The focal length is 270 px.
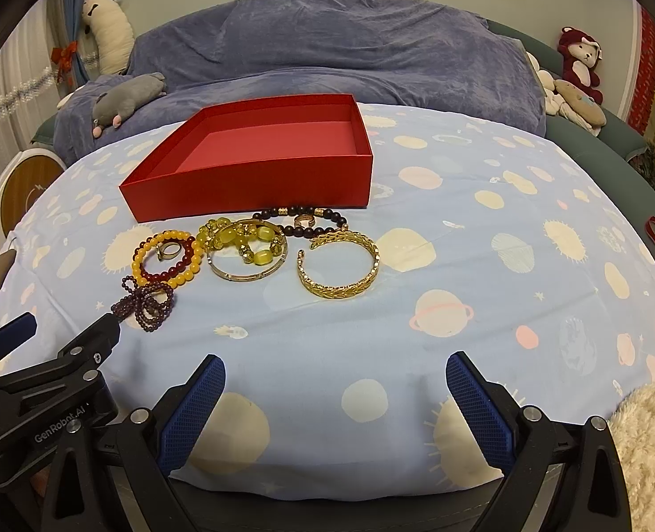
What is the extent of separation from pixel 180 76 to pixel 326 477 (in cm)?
169.5

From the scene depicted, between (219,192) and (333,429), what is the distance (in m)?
0.20

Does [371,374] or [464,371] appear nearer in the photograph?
[464,371]

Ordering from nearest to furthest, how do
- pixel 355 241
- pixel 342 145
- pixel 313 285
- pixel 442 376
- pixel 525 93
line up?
pixel 442 376, pixel 313 285, pixel 355 241, pixel 342 145, pixel 525 93

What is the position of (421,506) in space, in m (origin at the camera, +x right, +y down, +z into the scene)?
(0.045, 0.116, 0.089)

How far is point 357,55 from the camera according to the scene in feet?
3.22

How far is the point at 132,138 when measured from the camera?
48.1 centimetres

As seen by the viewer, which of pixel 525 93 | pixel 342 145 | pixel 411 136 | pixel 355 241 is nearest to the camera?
pixel 355 241

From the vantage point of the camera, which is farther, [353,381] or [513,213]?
[513,213]

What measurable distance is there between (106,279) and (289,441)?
21.1 centimetres

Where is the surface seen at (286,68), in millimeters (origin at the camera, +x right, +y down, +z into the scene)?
(-193, -901, 1010)

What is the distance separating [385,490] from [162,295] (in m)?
0.19

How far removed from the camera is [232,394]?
0.13 meters

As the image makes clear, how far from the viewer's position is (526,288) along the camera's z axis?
0.17 m

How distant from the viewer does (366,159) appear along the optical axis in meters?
0.20

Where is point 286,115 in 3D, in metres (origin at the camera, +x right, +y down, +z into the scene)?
(-0.065, -0.237, 0.382)

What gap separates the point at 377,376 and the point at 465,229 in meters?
0.15

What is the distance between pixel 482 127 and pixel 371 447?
557 millimetres

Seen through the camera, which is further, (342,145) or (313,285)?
(342,145)

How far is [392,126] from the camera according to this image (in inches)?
15.19

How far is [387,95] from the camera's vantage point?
2.669 ft

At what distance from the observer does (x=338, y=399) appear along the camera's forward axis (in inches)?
5.14

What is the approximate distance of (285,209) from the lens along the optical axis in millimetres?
232
